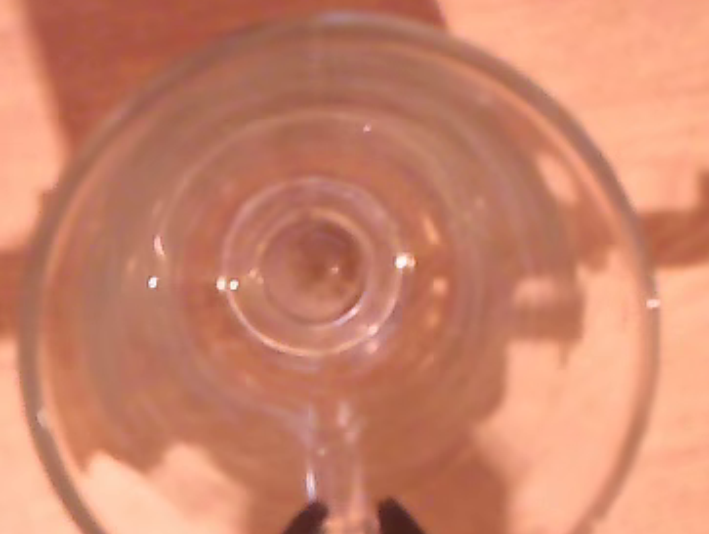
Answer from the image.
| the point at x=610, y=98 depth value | 20cm |
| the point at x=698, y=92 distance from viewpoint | 20cm |
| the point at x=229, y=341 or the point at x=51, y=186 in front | the point at x=229, y=341 |
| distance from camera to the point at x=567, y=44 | 20cm |
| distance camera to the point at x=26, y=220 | 19cm |
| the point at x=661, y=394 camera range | 20cm |
